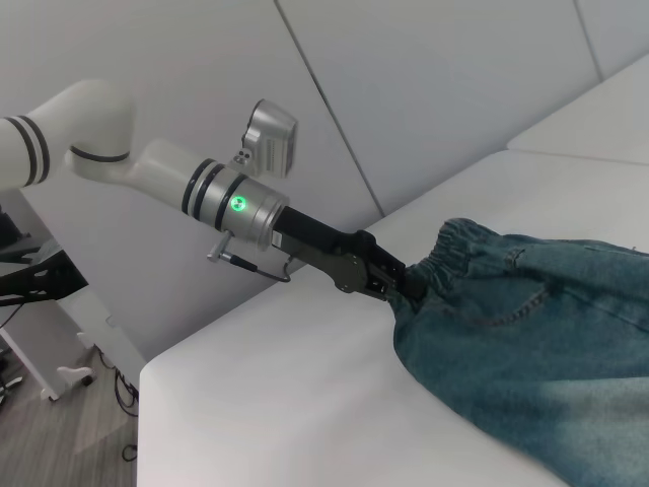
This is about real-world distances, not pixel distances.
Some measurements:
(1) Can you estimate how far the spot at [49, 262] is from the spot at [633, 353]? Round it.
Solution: 145 centimeters
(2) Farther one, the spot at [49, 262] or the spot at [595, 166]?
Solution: The spot at [49, 262]
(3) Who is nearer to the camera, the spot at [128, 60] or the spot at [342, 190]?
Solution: The spot at [128, 60]
